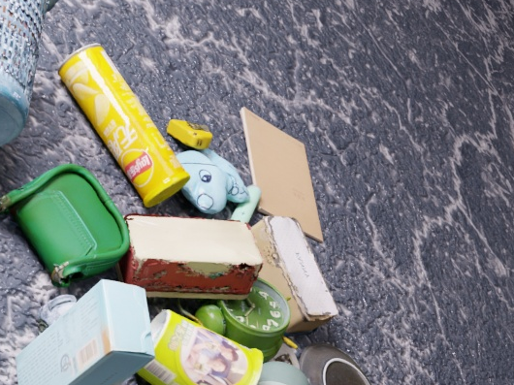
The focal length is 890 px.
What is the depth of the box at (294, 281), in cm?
127.8
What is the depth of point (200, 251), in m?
1.04
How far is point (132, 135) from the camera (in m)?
1.13
